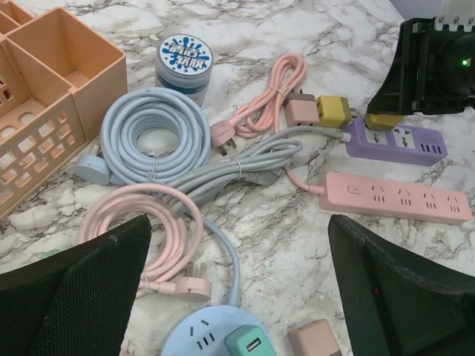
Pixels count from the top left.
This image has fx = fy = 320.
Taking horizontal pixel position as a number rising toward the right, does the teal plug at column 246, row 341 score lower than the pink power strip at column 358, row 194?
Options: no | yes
yes

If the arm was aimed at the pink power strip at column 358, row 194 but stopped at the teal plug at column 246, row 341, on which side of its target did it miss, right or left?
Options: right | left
left

